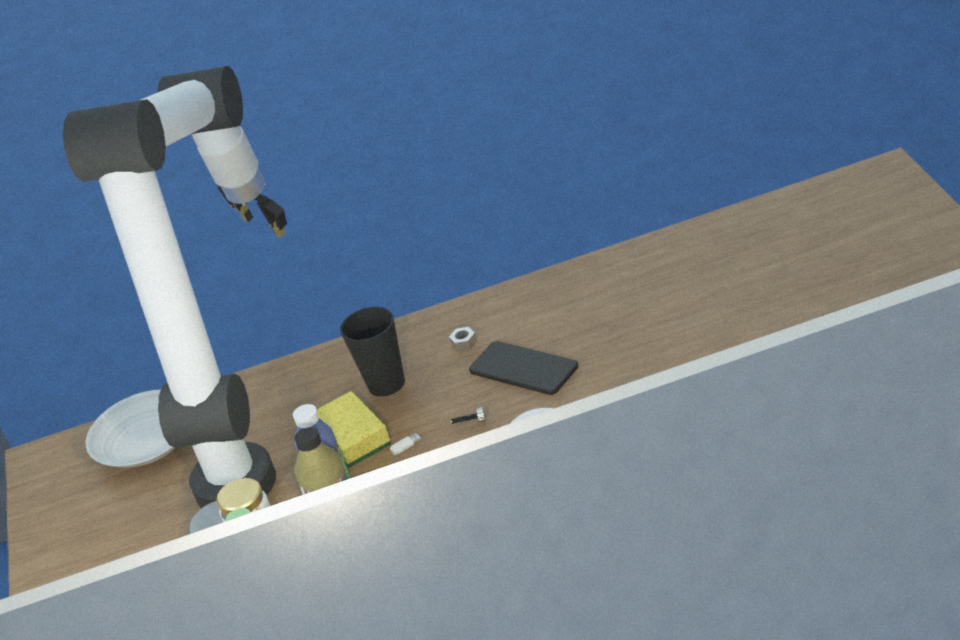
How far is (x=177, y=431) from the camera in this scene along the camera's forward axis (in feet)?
6.901

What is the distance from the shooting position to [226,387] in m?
2.093

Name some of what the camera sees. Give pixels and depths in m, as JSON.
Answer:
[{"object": "bolt", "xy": [471, 416], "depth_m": 2.204}, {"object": "USB stick", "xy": [404, 444], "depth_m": 2.193}]

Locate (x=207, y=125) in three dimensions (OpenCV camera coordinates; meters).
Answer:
(-0.372, -0.266, 2.267)

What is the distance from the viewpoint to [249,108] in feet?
15.424

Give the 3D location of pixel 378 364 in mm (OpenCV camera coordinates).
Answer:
(-138, 61, 2258)

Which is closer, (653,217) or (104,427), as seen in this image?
(104,427)

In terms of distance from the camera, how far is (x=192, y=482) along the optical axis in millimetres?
2186

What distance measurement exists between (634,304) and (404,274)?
62.00 inches

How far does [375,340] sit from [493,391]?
17.5 cm

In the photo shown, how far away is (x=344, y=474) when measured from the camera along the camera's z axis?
2042mm

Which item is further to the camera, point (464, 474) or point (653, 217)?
point (653, 217)

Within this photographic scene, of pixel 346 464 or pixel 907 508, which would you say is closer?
pixel 907 508

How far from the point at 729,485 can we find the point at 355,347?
0.681m

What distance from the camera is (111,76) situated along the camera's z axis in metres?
5.072

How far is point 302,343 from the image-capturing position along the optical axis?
3.733 meters

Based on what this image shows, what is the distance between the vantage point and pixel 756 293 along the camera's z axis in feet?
7.542

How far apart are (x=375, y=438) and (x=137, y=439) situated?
0.374 m
